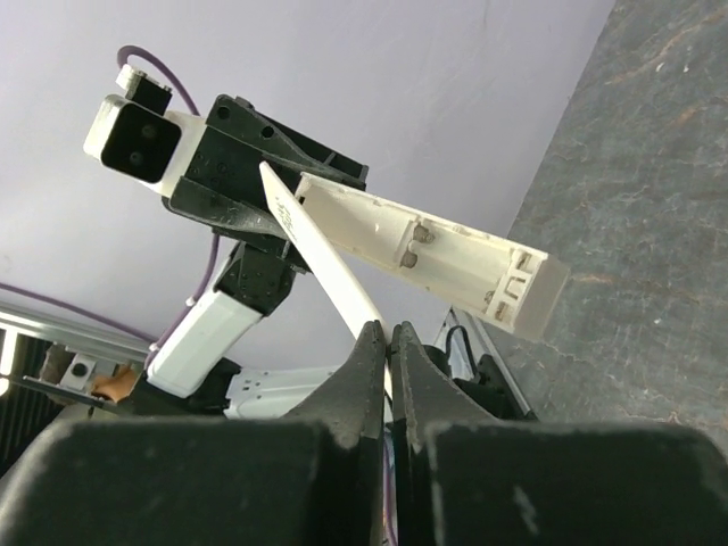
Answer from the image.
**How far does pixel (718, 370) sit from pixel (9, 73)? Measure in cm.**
92.2 cm

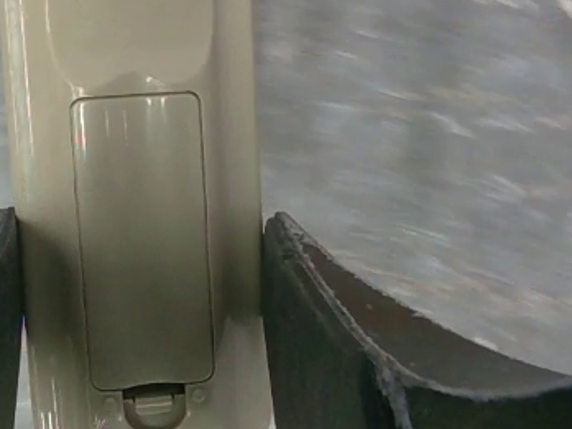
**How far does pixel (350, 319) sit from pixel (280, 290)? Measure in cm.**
2.8 cm

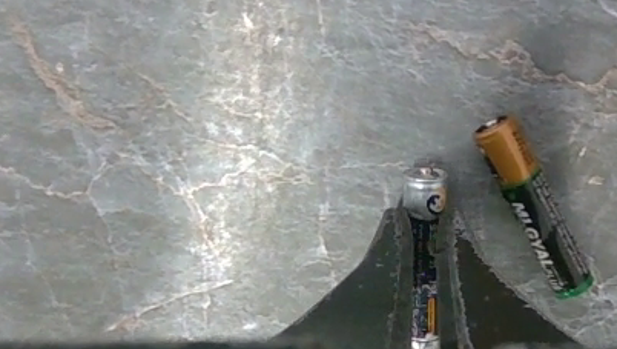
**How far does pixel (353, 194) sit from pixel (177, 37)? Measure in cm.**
5.3 cm

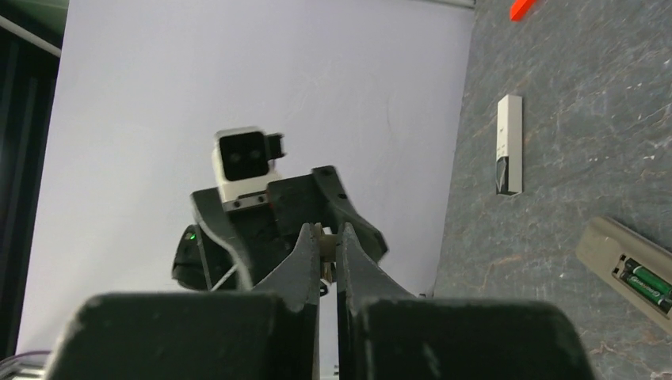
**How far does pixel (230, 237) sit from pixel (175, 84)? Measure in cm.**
71.1 cm

